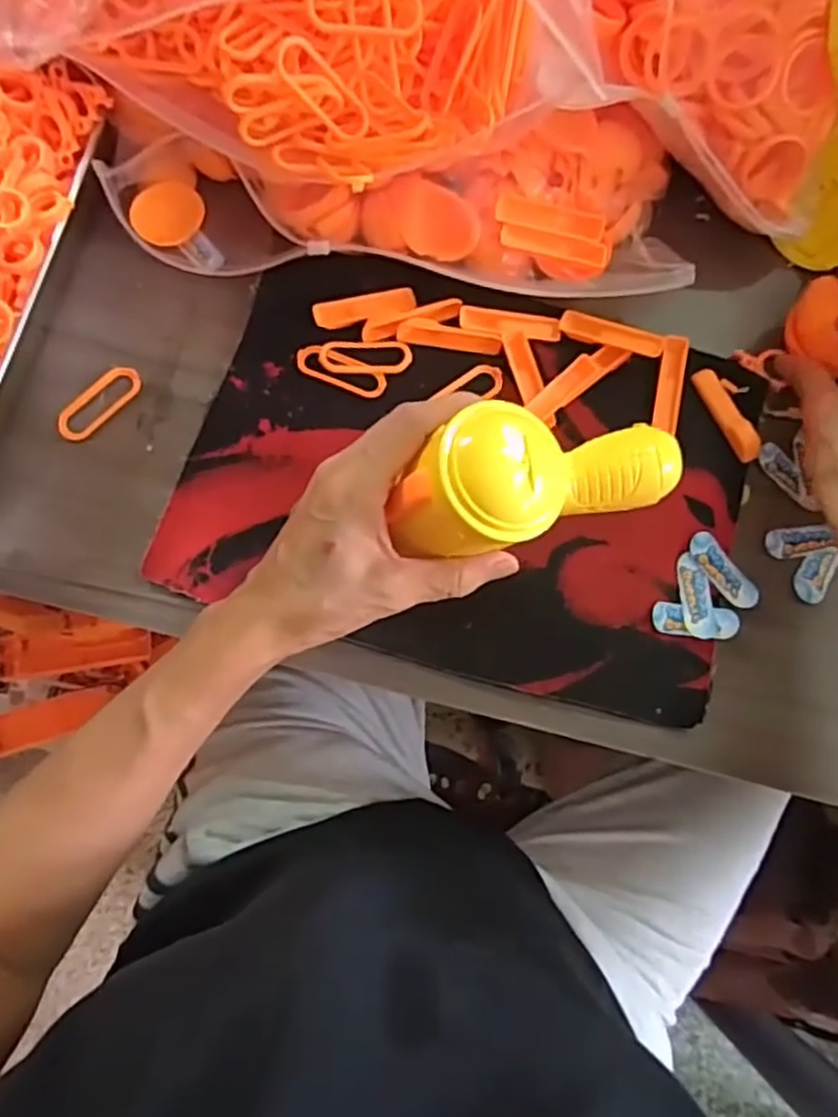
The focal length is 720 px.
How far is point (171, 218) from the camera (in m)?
0.437
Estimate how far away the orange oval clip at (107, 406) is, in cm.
42.5
